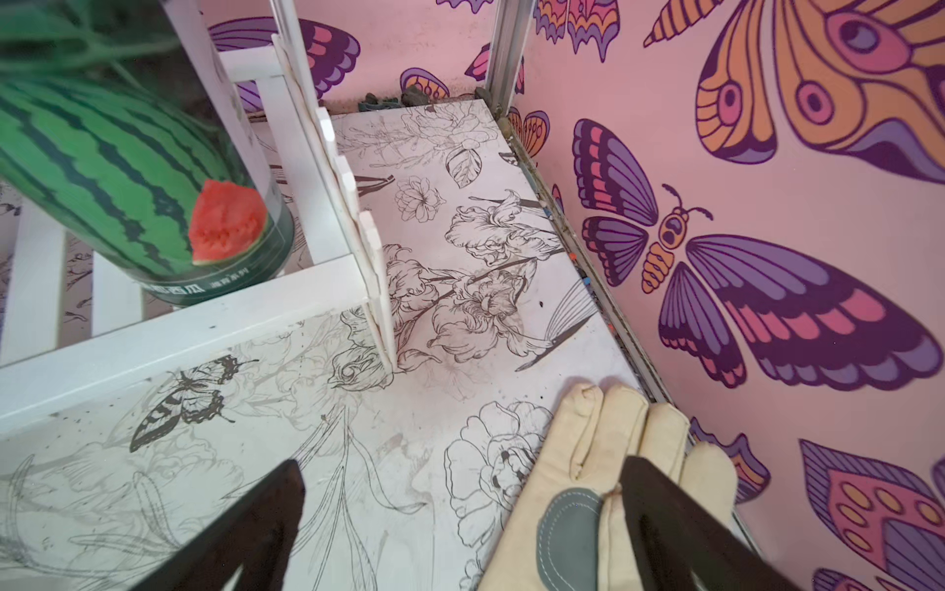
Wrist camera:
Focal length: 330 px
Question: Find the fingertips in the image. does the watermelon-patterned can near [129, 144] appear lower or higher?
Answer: In the image, the watermelon-patterned can near [129, 144] appears higher than the fingertips.

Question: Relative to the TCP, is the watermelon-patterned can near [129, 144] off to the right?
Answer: no

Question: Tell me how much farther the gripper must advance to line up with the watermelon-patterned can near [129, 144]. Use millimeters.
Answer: That'd be 37 millimeters.

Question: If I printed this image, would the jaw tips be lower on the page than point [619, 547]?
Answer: No.

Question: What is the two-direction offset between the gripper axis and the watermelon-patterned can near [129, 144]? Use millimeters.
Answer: Go 95 millimeters left and 80 millimeters up.

